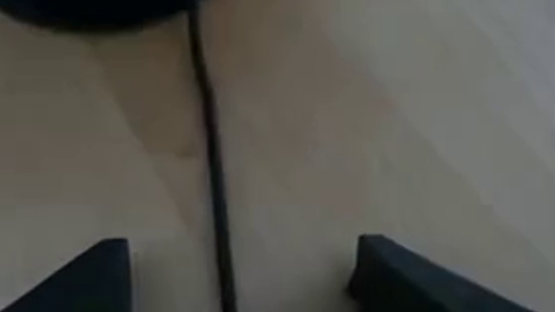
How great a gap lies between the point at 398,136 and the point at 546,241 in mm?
30

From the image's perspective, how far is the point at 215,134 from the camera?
0.384 ft

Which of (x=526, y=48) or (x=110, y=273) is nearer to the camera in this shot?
(x=110, y=273)

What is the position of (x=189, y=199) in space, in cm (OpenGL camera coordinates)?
(-1.6, -0.8, -11.2)

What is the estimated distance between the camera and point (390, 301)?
9.6 centimetres

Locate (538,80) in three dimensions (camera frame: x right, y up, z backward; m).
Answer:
(0.048, 0.014, -0.128)

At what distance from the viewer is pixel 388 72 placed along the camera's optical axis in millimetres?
126

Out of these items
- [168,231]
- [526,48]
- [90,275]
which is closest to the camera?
[90,275]

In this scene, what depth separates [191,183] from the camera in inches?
4.45

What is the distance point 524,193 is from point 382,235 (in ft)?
0.086

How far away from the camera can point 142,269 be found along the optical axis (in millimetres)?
106

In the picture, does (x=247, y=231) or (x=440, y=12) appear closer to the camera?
(x=247, y=231)

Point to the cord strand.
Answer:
[221,227]

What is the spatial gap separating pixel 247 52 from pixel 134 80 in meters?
0.022

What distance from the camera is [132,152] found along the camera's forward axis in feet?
0.375

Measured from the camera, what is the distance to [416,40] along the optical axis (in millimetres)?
129

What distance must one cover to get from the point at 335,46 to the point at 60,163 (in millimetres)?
56

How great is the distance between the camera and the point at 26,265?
104 mm
